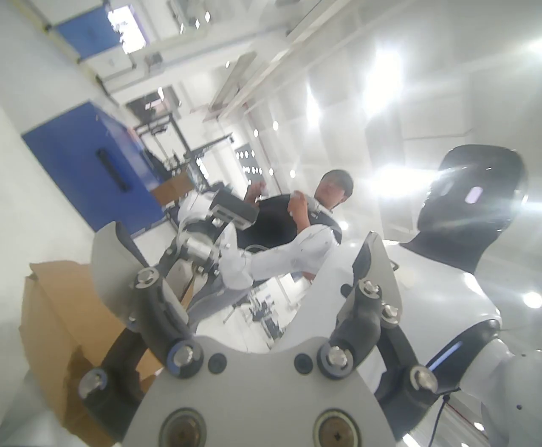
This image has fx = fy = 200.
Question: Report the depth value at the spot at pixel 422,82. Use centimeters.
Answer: About 368.3 cm.

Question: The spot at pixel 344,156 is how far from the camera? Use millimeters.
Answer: The spot at pixel 344,156 sits about 5605 mm away.

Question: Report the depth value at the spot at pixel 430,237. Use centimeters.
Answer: Around 42.9 cm.

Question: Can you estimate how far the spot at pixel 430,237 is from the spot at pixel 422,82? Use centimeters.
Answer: roughly 492.1 cm

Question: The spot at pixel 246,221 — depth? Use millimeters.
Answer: 298 mm or so.

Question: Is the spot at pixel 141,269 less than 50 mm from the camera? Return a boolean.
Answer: false

